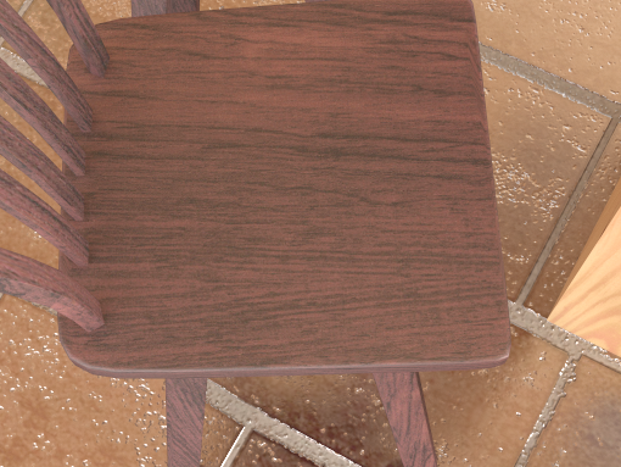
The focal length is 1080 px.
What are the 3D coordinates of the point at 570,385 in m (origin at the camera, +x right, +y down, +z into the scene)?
(0.44, 0.26, 1.85)

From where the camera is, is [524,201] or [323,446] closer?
[323,446]

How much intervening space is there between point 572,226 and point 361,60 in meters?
0.96

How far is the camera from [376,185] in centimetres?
106

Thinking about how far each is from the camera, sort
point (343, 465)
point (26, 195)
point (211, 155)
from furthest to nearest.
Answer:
point (343, 465), point (211, 155), point (26, 195)

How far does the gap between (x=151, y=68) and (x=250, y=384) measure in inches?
34.1

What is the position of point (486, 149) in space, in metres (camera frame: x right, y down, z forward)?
(0.17, -0.08, 1.07)

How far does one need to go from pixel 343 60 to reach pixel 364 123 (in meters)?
0.07

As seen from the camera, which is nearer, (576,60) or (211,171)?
(211,171)

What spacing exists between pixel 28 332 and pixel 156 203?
94 cm

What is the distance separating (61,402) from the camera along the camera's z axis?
1.85 meters

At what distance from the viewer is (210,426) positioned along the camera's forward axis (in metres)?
1.83

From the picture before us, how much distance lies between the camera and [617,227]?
147 cm

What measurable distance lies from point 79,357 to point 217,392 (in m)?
0.87

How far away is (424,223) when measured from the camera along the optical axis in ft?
3.42

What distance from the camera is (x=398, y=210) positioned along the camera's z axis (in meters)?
1.05

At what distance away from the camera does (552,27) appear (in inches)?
82.8

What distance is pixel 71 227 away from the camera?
1.00 metres

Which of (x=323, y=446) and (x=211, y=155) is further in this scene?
(x=323, y=446)

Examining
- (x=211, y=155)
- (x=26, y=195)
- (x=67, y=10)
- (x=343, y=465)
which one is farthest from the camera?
(x=343, y=465)

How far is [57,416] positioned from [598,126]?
3.63 ft

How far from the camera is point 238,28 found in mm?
1126

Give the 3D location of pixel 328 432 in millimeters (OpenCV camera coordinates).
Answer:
(29, 336, 1827)
